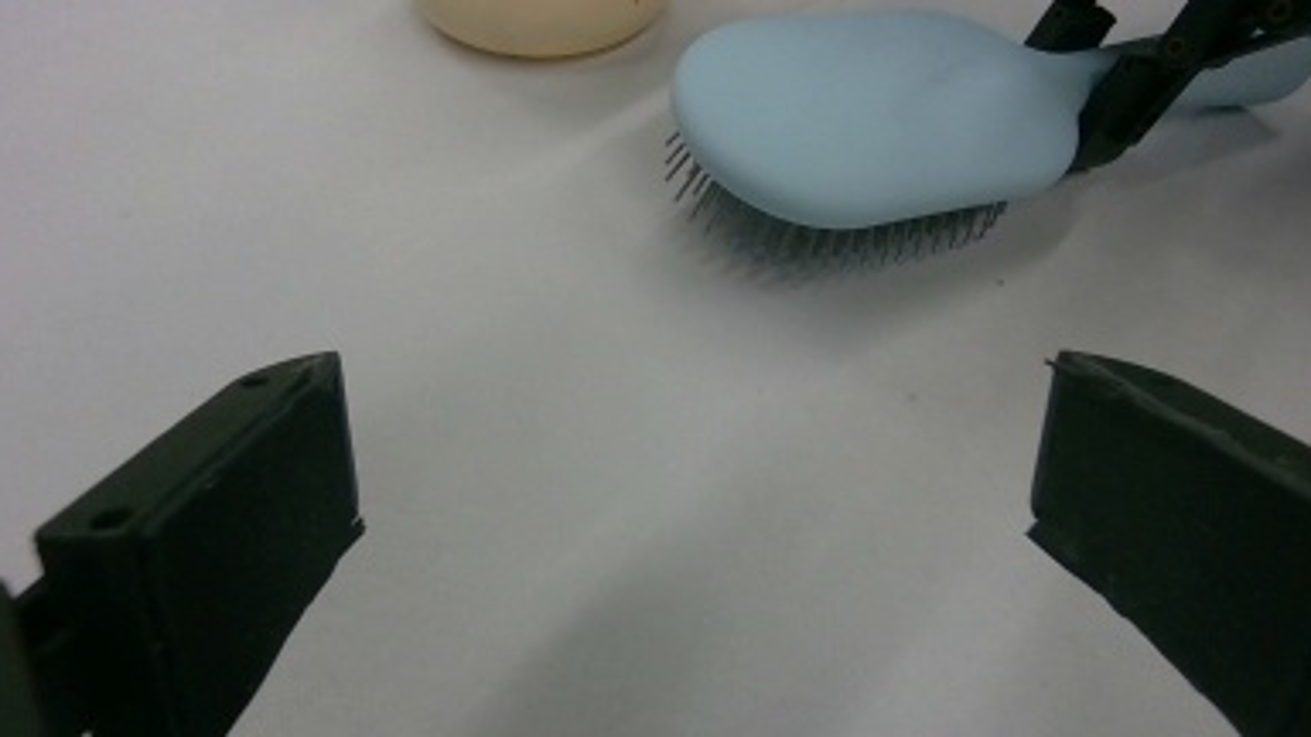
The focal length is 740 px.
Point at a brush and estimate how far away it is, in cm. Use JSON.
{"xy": [872, 124], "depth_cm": 18.9}
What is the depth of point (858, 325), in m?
0.199
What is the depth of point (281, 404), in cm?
7.8
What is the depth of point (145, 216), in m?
0.214
